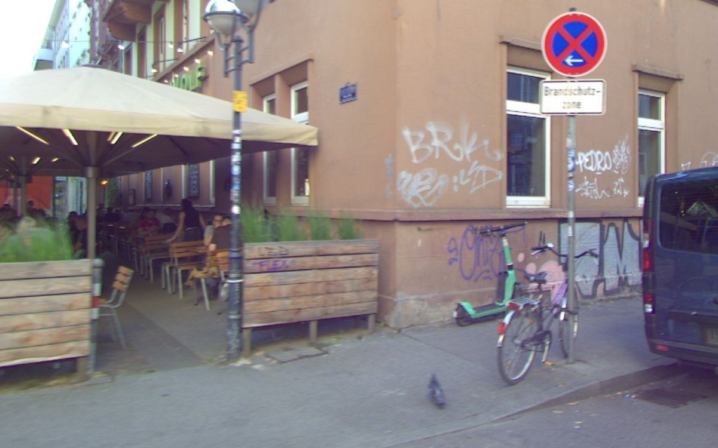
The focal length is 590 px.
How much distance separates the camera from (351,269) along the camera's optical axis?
21.6ft

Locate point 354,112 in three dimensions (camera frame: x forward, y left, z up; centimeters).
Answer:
(758, 5, 139)

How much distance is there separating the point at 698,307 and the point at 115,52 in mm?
23711

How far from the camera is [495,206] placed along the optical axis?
775 cm

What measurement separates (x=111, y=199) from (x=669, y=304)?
21.6 m

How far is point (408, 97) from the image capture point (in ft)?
22.8

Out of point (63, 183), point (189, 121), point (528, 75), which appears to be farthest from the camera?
point (63, 183)

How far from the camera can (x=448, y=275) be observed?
24.3 feet

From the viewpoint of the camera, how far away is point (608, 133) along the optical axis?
9038 millimetres

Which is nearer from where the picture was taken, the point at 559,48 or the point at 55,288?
the point at 55,288

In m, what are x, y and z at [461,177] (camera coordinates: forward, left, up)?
(7.45, -1.31, 0.58)

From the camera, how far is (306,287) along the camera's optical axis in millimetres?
6366

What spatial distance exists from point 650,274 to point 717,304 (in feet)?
2.07

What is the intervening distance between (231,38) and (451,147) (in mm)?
2983

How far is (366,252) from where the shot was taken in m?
6.71

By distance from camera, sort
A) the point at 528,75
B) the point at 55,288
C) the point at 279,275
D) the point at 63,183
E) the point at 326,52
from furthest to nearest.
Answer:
the point at 63,183
the point at 528,75
the point at 326,52
the point at 279,275
the point at 55,288

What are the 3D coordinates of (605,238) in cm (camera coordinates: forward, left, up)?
(914, -385, -22)

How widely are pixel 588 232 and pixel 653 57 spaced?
321 centimetres

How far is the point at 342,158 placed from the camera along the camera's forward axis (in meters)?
7.88

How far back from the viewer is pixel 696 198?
6.08m

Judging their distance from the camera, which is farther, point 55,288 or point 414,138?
point 414,138

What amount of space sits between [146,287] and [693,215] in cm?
840

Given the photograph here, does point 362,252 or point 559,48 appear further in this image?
point 362,252
